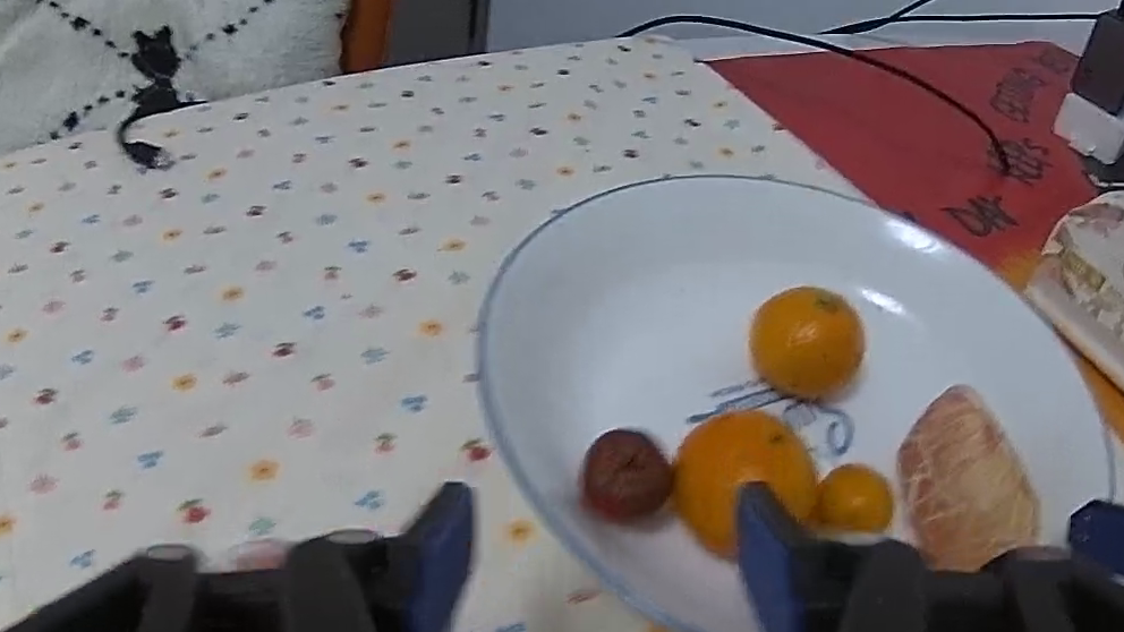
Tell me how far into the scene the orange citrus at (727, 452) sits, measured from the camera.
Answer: About 8.8 inches
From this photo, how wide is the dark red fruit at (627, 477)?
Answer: About 1.0 inches
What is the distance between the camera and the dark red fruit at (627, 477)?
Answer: About 8.7 inches
